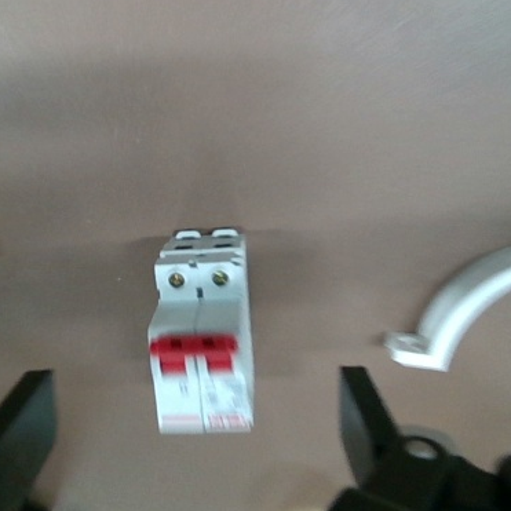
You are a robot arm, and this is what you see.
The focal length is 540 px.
Distance from the fingertips to the breaker at column 199, row 329: 0.040m.
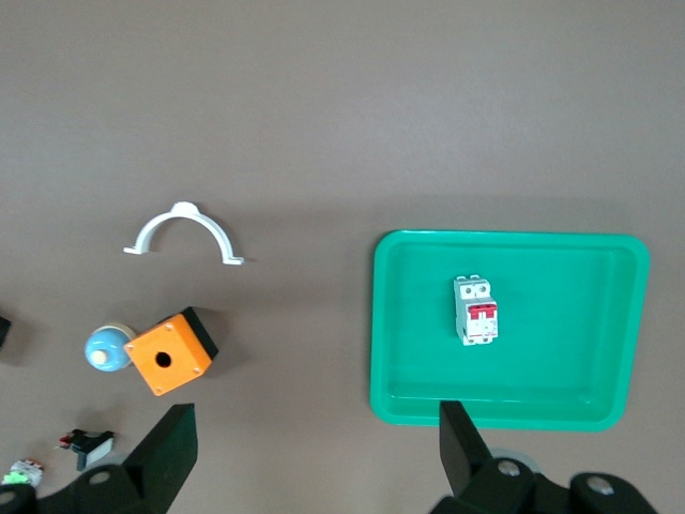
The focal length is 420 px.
Distance from the fingertips to the breaker at column 476, row 307: 0.351m.
